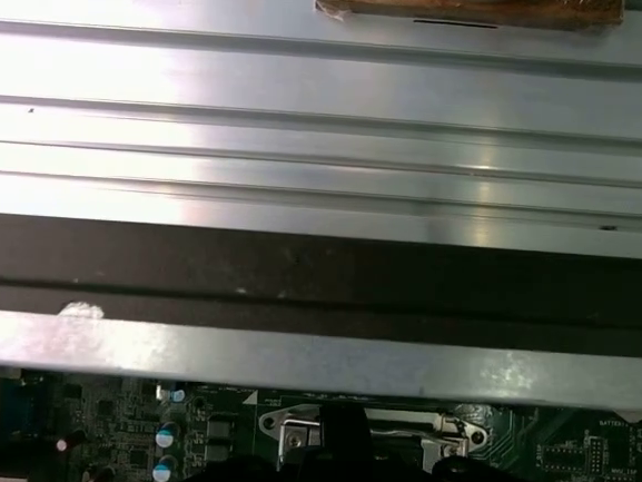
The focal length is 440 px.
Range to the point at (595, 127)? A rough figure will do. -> 24 centimeters
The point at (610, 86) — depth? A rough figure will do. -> 24 centimeters
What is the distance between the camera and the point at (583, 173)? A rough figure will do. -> 24 centimeters
